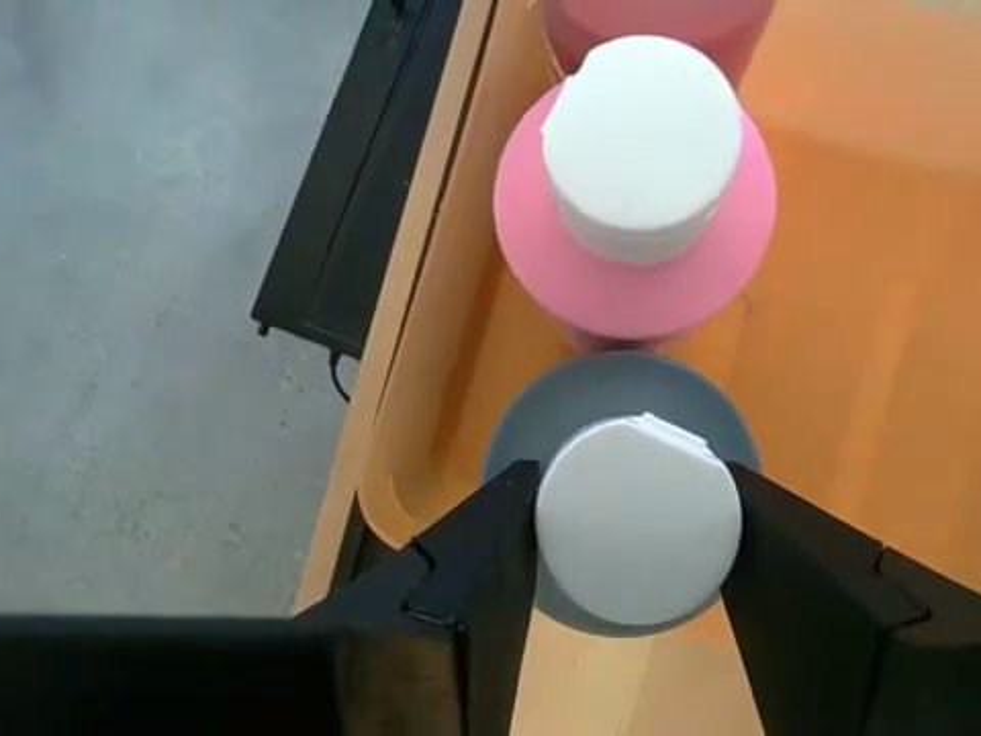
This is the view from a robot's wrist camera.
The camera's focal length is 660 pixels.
Work out how far left or right the orange tray seen at <965, 307> is from the claw. Answer in cm. A rough figure will do. Don't use digits.
Right by fourteen centimetres
Going 9 centimetres along the direction the fingers point: short of the orange tray seen at <965, 307> still? Write 1 for yes and 0 for no.
1
How far back from the lens is the grey bottle seen at <622, 442>? Answer in cm. A rough figure will do. Don't use digits.
Nine centimetres
